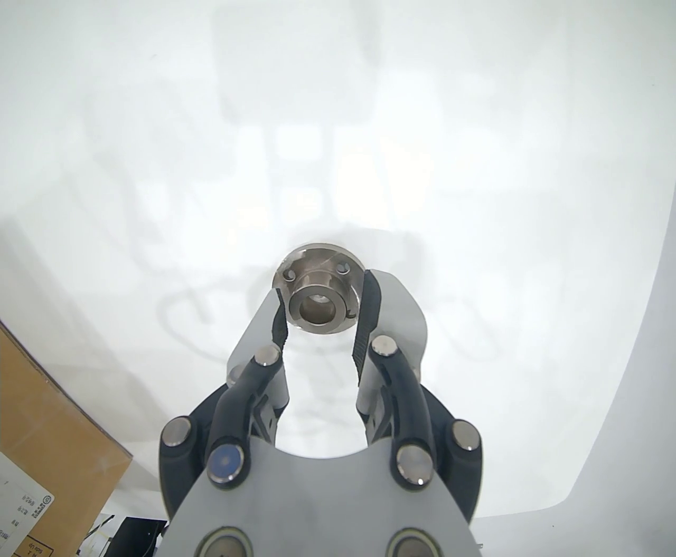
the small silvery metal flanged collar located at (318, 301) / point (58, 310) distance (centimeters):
19.9
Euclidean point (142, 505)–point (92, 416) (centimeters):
23.0
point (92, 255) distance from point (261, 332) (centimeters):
13.4
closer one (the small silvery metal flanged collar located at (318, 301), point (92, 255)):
small silvery metal flanged collar located at (318, 301)
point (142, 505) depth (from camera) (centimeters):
36.0
